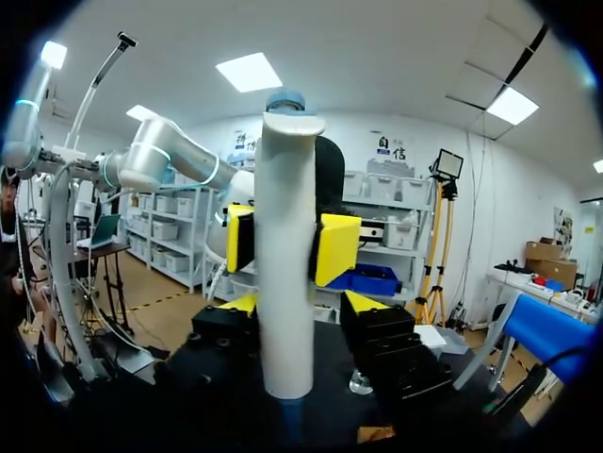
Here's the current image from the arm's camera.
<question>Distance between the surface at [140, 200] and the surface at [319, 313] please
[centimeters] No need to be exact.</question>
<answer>348 centimeters</answer>
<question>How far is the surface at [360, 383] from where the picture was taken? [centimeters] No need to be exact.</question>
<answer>29 centimeters</answer>
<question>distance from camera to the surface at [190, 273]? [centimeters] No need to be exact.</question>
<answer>215 centimeters</answer>
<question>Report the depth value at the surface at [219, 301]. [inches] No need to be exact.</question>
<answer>83 inches</answer>
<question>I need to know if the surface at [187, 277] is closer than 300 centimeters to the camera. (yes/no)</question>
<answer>yes</answer>
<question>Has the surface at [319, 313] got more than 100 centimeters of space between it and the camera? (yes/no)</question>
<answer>yes</answer>
